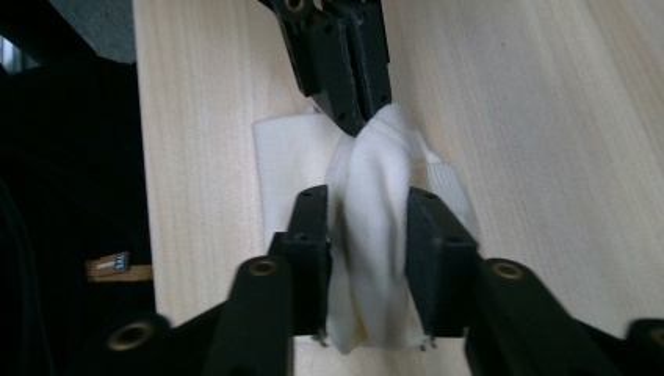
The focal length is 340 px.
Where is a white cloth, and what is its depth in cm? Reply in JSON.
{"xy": [381, 162], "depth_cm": 8.5}
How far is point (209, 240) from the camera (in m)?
0.149
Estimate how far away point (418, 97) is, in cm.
14.7
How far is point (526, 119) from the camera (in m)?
0.139
